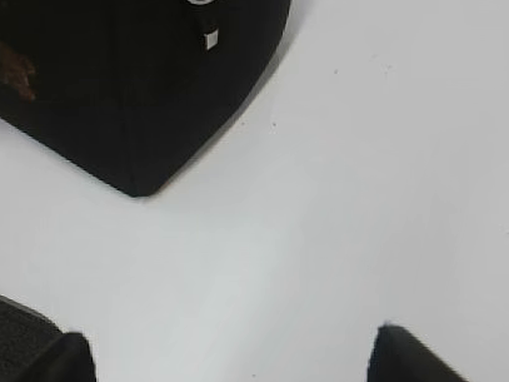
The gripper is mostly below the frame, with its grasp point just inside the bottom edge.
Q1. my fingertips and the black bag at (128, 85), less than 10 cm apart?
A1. no

